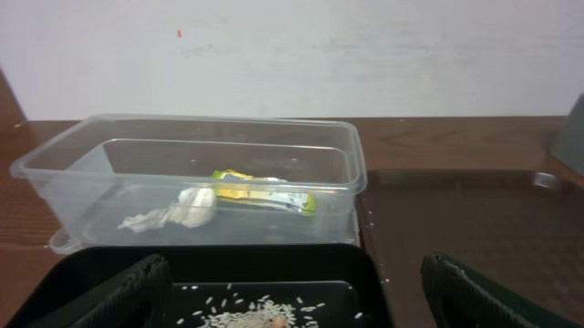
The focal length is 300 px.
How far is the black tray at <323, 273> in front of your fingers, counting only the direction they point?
5.2 in.

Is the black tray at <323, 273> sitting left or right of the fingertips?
Right.

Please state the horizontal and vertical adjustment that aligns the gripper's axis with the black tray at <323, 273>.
1.1 in to the right, 5.5 in down.

